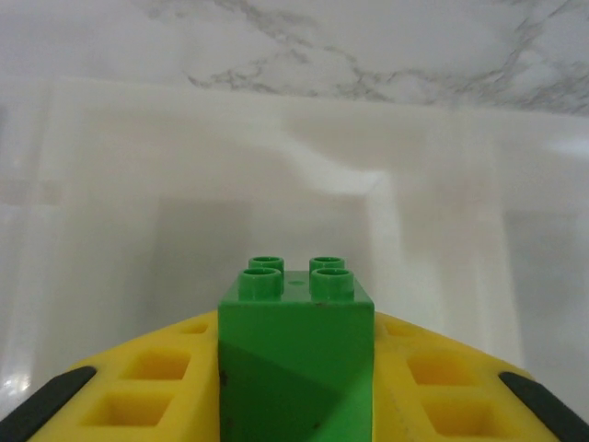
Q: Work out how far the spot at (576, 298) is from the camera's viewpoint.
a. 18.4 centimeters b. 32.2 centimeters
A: a
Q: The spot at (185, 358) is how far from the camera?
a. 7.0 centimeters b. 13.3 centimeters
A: a
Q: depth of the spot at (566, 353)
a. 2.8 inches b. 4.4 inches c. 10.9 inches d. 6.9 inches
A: d
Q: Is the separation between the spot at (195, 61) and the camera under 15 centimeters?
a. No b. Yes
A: a
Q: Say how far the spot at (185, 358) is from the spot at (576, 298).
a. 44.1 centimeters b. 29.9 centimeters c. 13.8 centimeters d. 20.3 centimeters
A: d
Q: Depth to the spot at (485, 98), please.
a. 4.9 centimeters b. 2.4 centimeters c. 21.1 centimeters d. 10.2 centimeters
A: c
